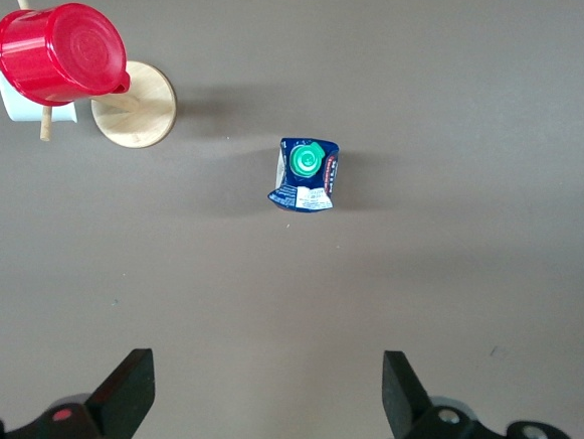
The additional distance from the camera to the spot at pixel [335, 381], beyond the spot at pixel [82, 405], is 524 mm.
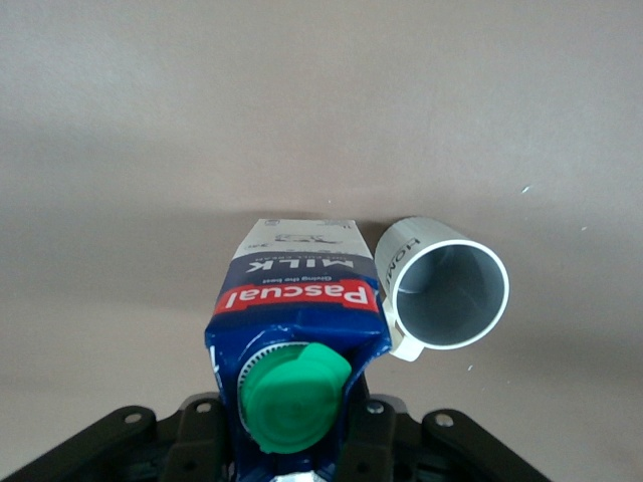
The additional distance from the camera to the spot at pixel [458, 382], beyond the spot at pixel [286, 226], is 177 mm.
